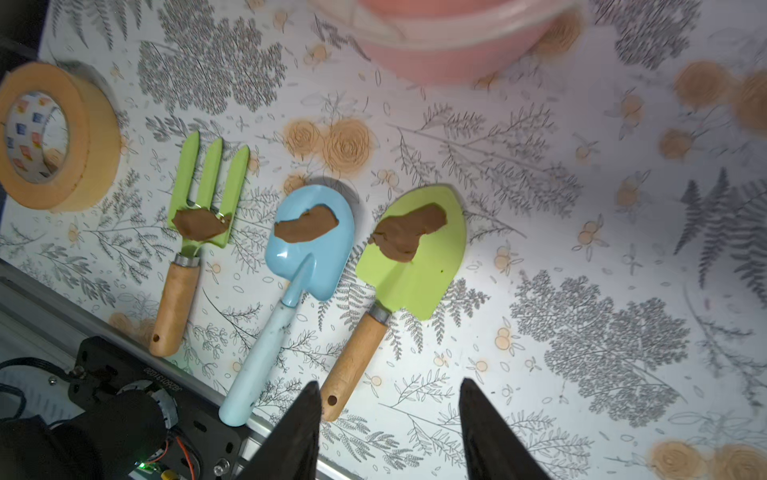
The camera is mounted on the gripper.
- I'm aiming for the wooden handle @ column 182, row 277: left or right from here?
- left
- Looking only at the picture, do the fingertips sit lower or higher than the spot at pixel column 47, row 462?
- higher
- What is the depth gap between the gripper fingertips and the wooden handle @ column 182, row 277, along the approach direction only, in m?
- roughly 0.135 metres
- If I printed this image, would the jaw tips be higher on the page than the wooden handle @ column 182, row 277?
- no
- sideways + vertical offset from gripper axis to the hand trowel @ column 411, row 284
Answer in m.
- right 0.018 metres, then down 0.034 metres
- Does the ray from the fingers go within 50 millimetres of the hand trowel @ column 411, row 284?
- yes
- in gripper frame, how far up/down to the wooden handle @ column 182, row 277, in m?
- down 0.044 metres
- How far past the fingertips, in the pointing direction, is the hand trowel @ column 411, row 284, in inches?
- roughly 4.5 inches
